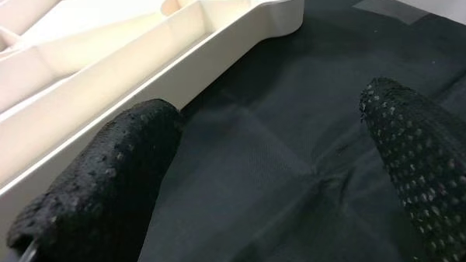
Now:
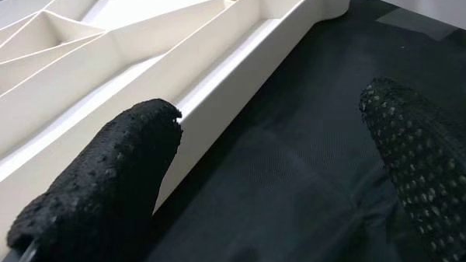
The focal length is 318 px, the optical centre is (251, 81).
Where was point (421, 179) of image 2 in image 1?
on the gripper
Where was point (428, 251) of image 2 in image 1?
on the gripper
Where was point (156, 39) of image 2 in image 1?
[91, 53]
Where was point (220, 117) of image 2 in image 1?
hidden
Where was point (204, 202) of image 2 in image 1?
hidden
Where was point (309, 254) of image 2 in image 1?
out of view
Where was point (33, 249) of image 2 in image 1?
on the gripper
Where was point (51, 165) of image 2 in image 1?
out of view
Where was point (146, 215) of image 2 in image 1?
on the gripper
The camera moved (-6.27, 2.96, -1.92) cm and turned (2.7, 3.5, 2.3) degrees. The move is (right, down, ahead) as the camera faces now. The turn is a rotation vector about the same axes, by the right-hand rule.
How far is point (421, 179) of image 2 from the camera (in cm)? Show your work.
Match in image 1: it moves with the camera, so can't triangulate
Estimated depth ≈ 7.0 cm
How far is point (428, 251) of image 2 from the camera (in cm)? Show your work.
Match in image 1: it moves with the camera, so can't triangulate
Estimated depth ≈ 6.9 cm
